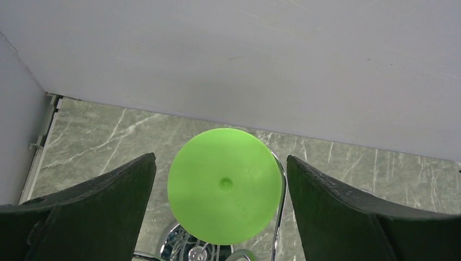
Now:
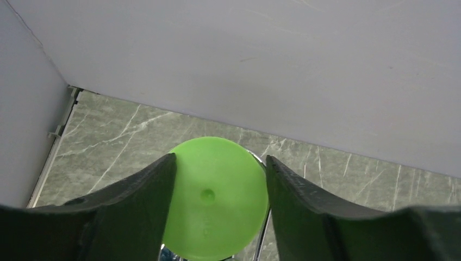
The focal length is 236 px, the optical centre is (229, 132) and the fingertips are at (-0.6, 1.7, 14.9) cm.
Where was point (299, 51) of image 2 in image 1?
[284, 49]
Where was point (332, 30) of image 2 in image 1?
[316, 27]
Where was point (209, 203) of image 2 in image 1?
[227, 190]
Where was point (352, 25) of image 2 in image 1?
[333, 22]
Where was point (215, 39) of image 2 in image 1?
[204, 40]
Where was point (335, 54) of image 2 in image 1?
[318, 49]
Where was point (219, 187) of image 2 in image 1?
[237, 176]
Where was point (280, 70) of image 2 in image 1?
[267, 67]
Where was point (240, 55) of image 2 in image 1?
[228, 54]
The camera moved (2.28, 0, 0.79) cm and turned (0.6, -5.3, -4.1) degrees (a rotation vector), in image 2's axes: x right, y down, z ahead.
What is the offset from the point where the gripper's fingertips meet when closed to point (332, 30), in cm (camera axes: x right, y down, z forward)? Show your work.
Same point in image 1: (316, 27)
Lens distortion: small
Without the rotation = (316, 27) rotated by (-0.6, 5.3, 4.1) degrees = (349, 33)
Shift in x = 349 - 332 = 17 px
Pixels from centre = 349 - 229 = 120 px
Depth = (focal length · move right - pixels from centre · move ahead) / shift = (236 · 2.28 - 120 · 0.79) / 17 = (538.08 - 94.8) / 17 = 443.28 / 17 = 26.1 cm
Right of the camera ≈ 11.6 cm
Down from the camera ≈ -11.4 cm
From the fingertips = (right, down, depth) - fingertips = (11.6, -11.4, 26.1) - (-0.6, 1.7, 14.9) = (12.2, -13.1, 11.2) cm
Is that point where the fingertips would close? no
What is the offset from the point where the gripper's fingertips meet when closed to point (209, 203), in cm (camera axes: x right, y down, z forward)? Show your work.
Same point in image 1: (227, 190)
Lens distortion: small
Without the rotation = (227, 190) rotated by (-0.6, 5.3, 4.1) degrees = (245, 193)
Shift in x = 245 - 209 = 36 px
Pixels from centre = 245 - 229 = 16 px
Depth = (focal length · move right - pixels from centre · move ahead) / shift = (236 · 2.28 - 16 · 0.79) / 36 = (538.08 - 12.64) / 36 = 525.44 / 36 = 14.6 cm
Right of the camera = (x - centre x) · depth / focal length = (209 - 229) · 14.6 / 236 = -1.2 cm
Down from the camera = (y - centre y) · depth / focal length = (203 - 132) · 14.6 / 236 = 4.4 cm
From the fingertips = (right, down, depth) - fingertips = (-1.2, 4.4, 14.6) - (-0.6, 1.7, 14.9) = (-0.6, 2.7, -0.3) cm
Is that point where the fingertips would close? maybe
